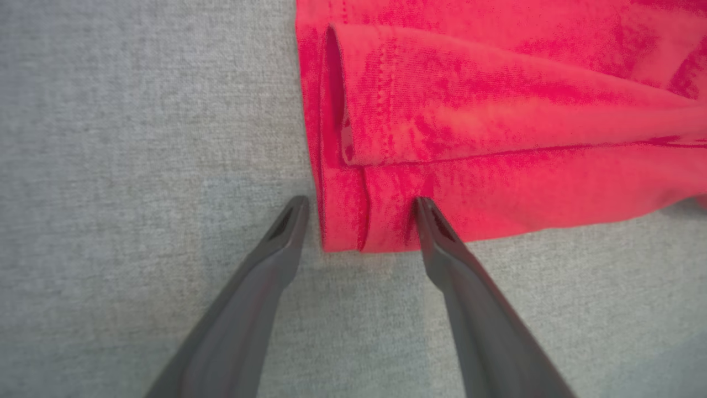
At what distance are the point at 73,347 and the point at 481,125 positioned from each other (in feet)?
0.519

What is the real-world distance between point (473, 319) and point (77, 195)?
0.121 meters

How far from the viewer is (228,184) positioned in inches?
3.55

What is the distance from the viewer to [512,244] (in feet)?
0.370

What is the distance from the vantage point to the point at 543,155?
108 millimetres

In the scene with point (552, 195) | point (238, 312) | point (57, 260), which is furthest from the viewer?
point (552, 195)

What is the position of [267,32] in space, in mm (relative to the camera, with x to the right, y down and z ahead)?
(-30, -55, 92)

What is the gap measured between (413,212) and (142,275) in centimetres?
9.4

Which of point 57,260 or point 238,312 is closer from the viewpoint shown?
point 238,312

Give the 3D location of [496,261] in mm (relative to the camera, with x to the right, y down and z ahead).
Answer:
(60, 30, 112)

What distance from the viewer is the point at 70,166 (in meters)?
0.081

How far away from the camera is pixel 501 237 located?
11.2 cm

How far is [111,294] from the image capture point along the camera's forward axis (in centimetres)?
8.4

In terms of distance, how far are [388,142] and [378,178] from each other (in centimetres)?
1.3

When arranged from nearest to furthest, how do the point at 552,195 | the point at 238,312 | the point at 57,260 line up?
1. the point at 238,312
2. the point at 57,260
3. the point at 552,195

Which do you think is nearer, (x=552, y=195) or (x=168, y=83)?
(x=168, y=83)

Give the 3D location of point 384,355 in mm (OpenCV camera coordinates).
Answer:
(12, 64, 104)

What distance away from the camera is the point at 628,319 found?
130 millimetres

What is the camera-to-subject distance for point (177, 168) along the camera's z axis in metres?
0.087

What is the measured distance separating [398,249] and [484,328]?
4.4 centimetres

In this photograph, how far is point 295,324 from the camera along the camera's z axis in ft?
0.316

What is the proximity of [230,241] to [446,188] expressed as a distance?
0.263ft
